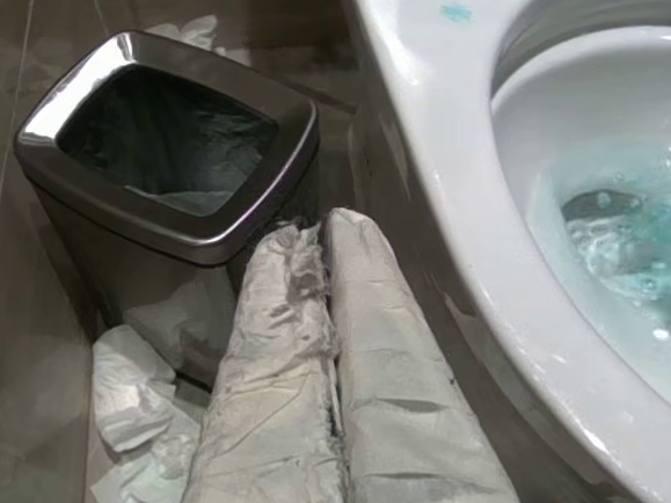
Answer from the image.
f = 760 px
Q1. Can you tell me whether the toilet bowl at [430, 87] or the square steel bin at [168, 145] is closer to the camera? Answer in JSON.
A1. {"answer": "toilet bowl"}

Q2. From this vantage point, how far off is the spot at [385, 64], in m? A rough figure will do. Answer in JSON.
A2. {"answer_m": 0.48}

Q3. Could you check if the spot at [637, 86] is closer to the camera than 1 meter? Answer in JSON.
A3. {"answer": true}

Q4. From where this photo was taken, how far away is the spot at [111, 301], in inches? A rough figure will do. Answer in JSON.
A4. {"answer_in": 30}

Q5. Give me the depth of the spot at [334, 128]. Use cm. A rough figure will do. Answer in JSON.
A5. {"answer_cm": 106}

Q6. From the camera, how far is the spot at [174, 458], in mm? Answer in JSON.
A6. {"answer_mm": 767}

